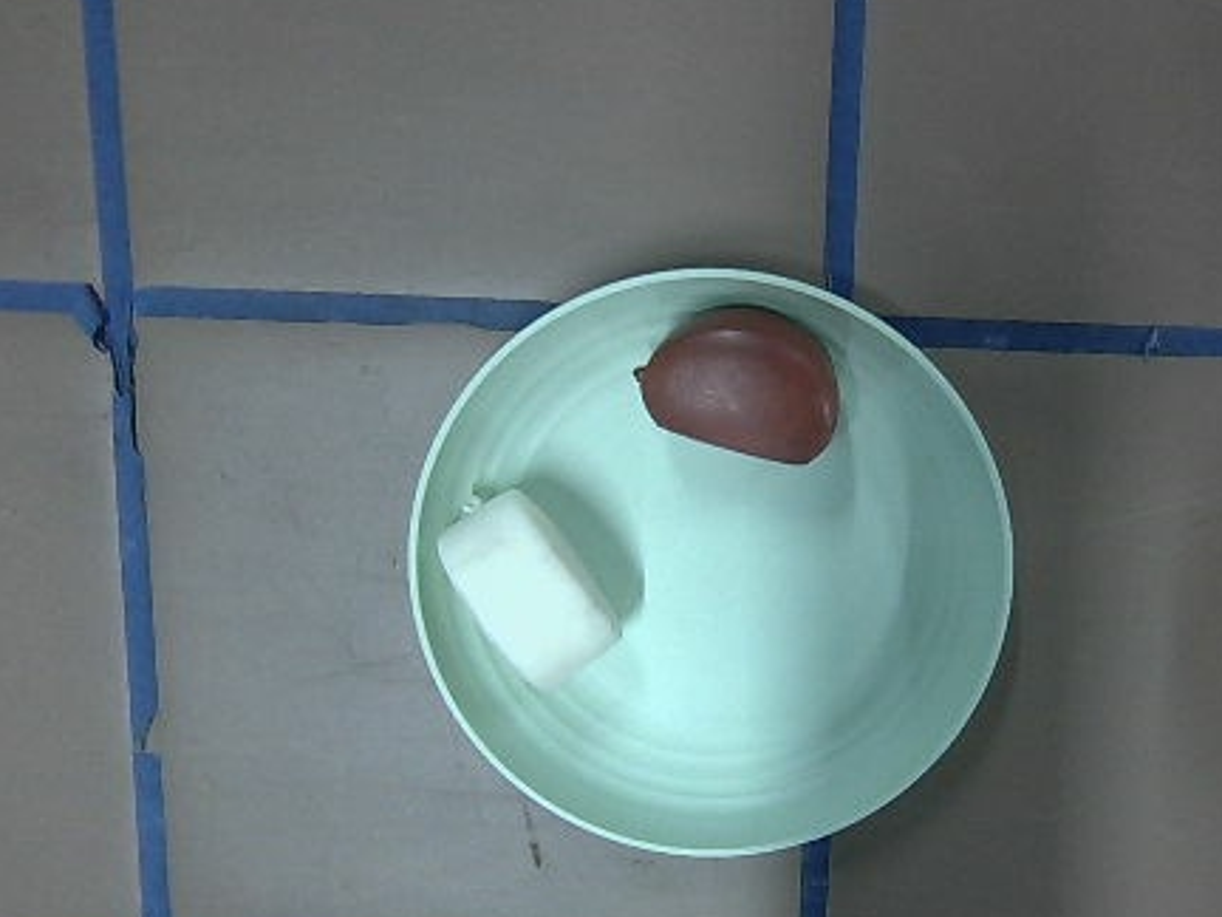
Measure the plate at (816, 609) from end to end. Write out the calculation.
True size ≈ 19.8 cm
Opposite edges: (411, 561), (1011, 561)
Size in the image = 1011 − 411 = 600 px
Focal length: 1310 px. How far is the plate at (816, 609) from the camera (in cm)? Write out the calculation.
Depth = focal length × true size ÷ size in the image = 1310 × 19.8 ÷ 600 = 43.2 cm
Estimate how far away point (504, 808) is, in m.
0.48
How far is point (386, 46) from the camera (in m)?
0.42
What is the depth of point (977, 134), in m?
0.43
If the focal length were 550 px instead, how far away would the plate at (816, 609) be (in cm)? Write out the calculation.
Depth = focal length × true size ÷ size in the image = 550 × 19.8 ÷ 600 = 18.1 cm
